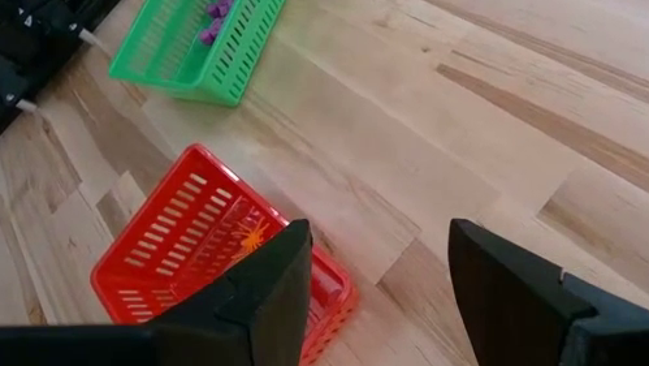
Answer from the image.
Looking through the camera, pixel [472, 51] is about 28 cm away.
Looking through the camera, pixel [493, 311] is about 8 cm away.
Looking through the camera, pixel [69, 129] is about 46 cm away.
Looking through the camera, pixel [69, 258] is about 39 cm away.
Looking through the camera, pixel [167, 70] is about 38 cm away.
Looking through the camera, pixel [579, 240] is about 21 cm away.
